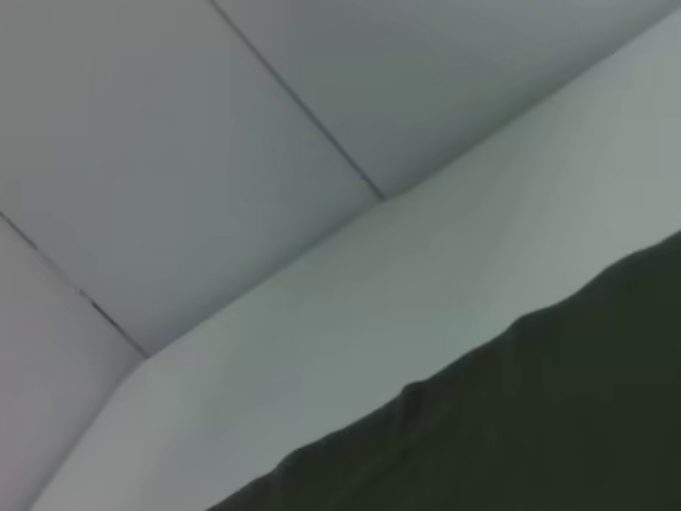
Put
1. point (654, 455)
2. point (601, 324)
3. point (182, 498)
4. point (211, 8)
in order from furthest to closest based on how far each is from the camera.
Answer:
point (211, 8) > point (182, 498) > point (601, 324) > point (654, 455)

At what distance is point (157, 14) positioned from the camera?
1.098 meters

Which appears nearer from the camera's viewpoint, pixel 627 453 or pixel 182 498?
pixel 627 453

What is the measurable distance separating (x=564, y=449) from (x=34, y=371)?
0.851 metres

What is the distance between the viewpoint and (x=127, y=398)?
1.243 m

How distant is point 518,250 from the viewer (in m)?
0.759

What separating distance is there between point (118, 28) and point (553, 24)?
410 mm

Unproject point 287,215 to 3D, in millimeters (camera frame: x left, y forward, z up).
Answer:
(52, 1176, 40)

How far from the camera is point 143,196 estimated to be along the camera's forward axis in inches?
48.39

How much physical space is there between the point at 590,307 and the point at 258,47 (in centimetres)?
55.6

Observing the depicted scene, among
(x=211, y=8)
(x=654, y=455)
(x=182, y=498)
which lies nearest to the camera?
(x=654, y=455)

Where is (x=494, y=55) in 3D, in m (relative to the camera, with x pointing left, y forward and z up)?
(-0.131, 1.001, 0.170)

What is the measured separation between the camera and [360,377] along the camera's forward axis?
787 mm

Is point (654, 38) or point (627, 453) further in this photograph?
point (654, 38)

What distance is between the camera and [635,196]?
68.8 centimetres

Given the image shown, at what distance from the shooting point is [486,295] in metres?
0.736

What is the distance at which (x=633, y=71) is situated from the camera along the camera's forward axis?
88.6cm

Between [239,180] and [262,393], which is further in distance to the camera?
[239,180]

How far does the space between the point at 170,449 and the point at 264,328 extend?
0.145 m

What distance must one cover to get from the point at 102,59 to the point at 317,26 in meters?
0.229

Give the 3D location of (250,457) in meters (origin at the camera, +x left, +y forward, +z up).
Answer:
(0.061, 0.820, -0.139)

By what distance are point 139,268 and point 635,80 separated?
2.041 ft

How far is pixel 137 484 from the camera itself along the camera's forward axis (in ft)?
3.188
